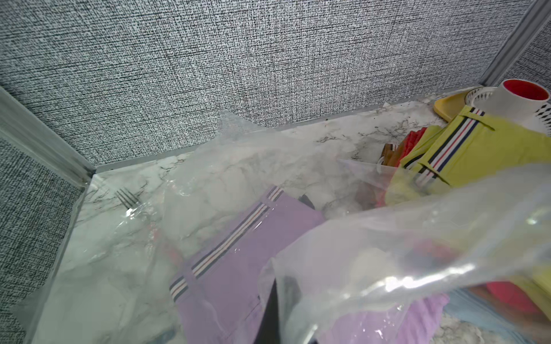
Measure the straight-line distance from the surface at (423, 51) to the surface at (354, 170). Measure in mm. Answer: about 378 mm
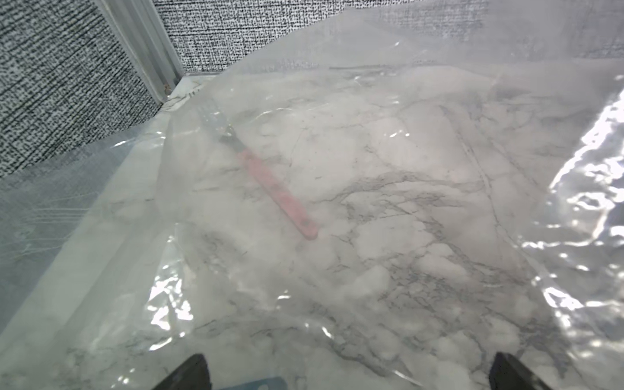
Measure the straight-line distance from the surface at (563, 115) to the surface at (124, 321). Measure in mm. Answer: about 406 mm
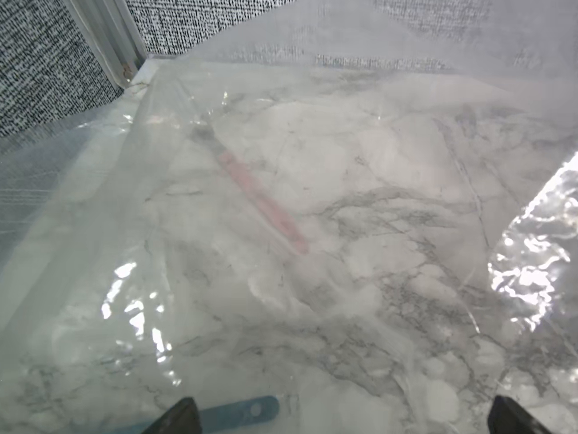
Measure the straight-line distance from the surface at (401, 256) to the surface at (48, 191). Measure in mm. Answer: about 277 mm
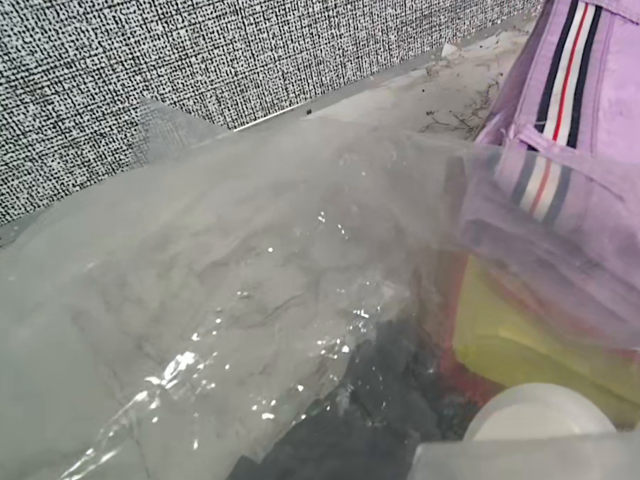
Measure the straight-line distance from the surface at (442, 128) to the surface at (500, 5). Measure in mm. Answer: about 230 mm
